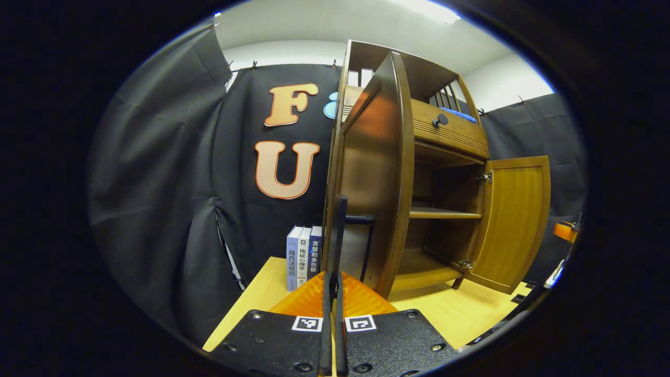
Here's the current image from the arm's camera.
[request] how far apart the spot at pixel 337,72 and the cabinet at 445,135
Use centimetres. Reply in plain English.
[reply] 80.3 centimeters
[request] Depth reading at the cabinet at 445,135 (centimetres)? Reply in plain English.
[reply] About 39.6 centimeters.
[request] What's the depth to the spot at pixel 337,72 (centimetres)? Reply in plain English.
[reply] Maybe 77.8 centimeters.
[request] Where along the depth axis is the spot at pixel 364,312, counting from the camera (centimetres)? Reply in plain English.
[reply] Close to 6.9 centimeters.
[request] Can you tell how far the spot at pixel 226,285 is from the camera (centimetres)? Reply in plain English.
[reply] Depth: 63.6 centimeters.
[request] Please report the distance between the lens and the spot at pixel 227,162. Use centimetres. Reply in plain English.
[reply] I'd say 71.4 centimeters.
